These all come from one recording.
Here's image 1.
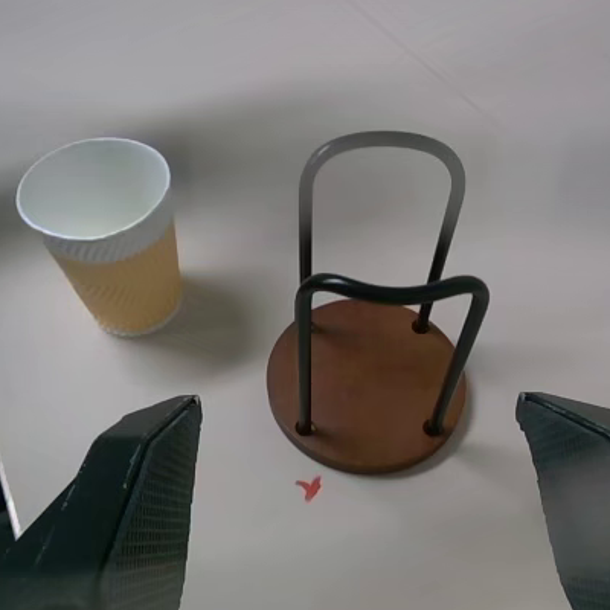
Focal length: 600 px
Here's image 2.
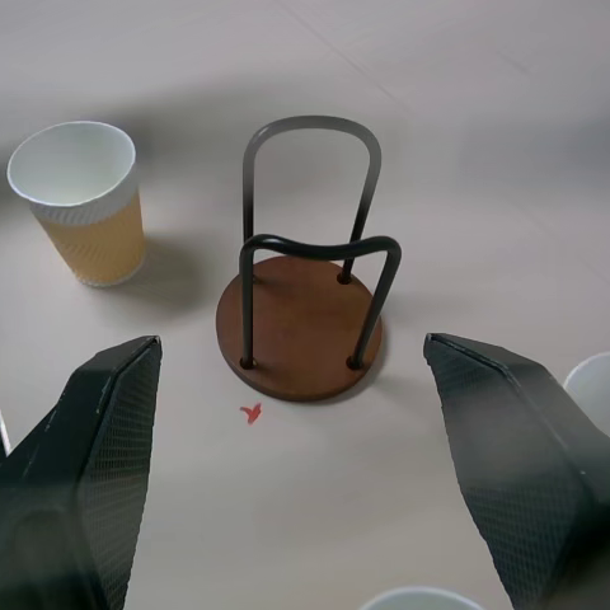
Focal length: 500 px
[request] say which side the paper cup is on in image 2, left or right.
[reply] left
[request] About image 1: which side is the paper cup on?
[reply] left
